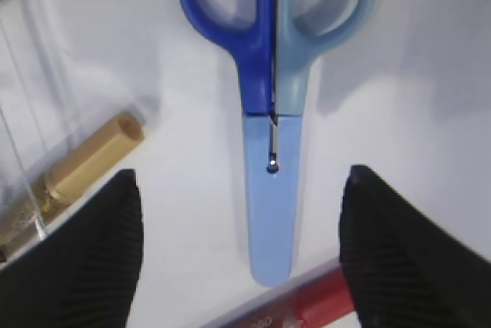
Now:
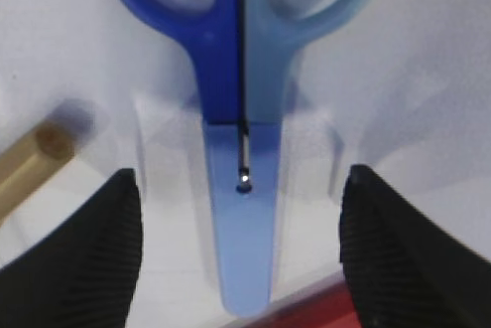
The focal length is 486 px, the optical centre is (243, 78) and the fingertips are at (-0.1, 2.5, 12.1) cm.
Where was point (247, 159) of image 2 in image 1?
[275, 145]
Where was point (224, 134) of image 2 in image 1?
[258, 124]
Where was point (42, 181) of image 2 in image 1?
[121, 157]
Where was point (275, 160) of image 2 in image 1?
[298, 145]
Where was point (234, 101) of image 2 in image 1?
[266, 97]
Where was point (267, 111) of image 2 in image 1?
[291, 106]
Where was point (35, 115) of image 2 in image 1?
[115, 107]
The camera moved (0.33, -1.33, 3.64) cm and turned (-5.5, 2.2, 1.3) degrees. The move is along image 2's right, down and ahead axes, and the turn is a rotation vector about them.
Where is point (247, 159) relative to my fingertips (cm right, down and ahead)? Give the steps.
Same point in image 1: (275, 145)
Lens distortion: small
Without the rotation = (275, 145) rotated by (5.5, -2.2, -1.3) degrees = (257, 97)
Shift in y = 97 - 159 = -62 px
Pixels from centre = 97 - 78 = 19 px
Depth = (focal length * move down - pixels from centre * move ahead) / shift = (486 * (-1.33) - 19 * 3.64) / (-62) = (-646.38 - 69.16) / (-62) = -715.54 / (-62) = 11.5 cm
Right of the camera = (x - centre x) * depth / focal length = (247 - 243) * 11.5 / 486 = 0.1 cm
Down from the camera = (y - centre y) * depth / focal length = (159 - 78) * 11.5 / 486 = 1.9 cm
From the fingertips = (right, down, depth) - fingertips = (0.1, 1.9, 11.5) - (-0.1, 2.5, 12.1) = (0.2, -0.6, -0.6) cm
If I closed now, would that point be between the fingertips? yes
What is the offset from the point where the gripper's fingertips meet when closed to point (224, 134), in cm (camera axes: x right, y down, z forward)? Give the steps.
Same point in image 1: (258, 124)
Lens distortion: small
Without the rotation = (258, 124) rotated by (5.5, -2.2, -1.3) degrees = (240, 77)
Shift in y = 77 - 134 = -57 px
Pixels from centre = 77 - 78 = -1 px
Depth = (focal length * move down - pixels from centre * move ahead) / shift = (486 * (-1.33) - (-1) * 3.64) / (-57) = (-646.38 - (-3.64)) / (-57) = -642.74 / (-57) = 11.3 cm
Right of the camera = (x - centre x) * depth / focal length = (224 - 243) * 11.3 / 486 = -0.4 cm
Down from the camera = (y - centre y) * depth / focal length = (134 - 78) * 11.3 / 486 = 1.3 cm
From the fingertips = (right, down, depth) - fingertips = (-0.4, 1.3, 11.3) - (-0.1, 2.5, 12.1) = (-0.3, -1.2, -0.8) cm
If I closed now, would that point be between the fingertips? maybe
